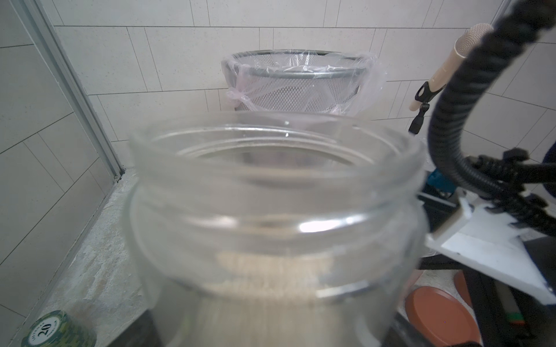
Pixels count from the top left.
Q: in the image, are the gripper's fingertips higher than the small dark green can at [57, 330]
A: yes
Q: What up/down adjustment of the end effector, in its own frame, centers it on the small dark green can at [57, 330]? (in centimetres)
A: 15.2 centimetres down
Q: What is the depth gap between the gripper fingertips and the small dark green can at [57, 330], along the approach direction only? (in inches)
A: 2.5 inches
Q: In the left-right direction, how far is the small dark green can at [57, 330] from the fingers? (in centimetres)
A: 24.3 centimetres to the left
